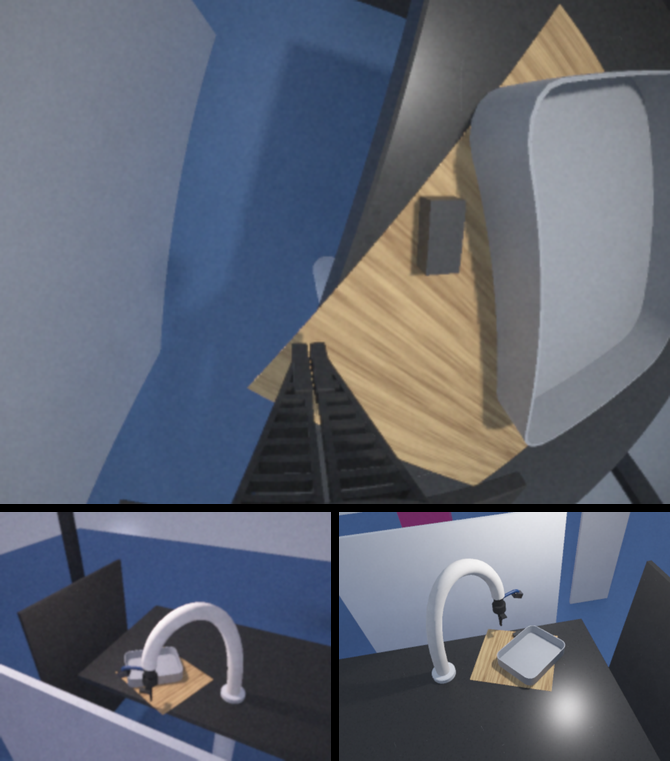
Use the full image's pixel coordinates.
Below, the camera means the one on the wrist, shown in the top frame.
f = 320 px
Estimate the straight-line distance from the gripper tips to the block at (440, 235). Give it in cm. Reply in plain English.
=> From the fingertips, the distance to the block at (440, 235) comes to 8.0 cm.
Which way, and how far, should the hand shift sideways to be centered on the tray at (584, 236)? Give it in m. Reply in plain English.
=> For the fingers to line up with the tray at (584, 236), the hand should shift 0.180 m to the right.
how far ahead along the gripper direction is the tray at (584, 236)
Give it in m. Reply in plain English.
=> Counting only the direction the gripper points, the tray at (584, 236) is ahead of the jaw tips by 0.022 m.
